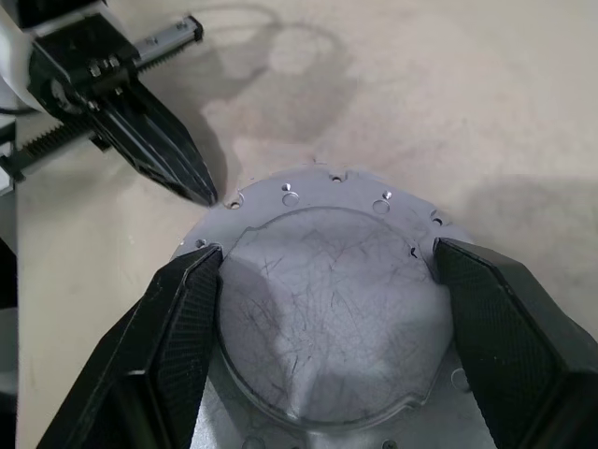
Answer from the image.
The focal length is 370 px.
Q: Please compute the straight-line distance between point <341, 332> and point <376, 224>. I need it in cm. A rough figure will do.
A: 3
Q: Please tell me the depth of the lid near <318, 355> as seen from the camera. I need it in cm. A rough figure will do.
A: 9
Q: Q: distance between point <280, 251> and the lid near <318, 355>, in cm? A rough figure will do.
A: 3
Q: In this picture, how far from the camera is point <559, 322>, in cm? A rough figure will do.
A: 6
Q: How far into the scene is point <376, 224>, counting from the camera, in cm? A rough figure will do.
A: 11
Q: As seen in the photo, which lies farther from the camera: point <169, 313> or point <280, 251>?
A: point <280, 251>
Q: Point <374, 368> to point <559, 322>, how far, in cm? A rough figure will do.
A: 4
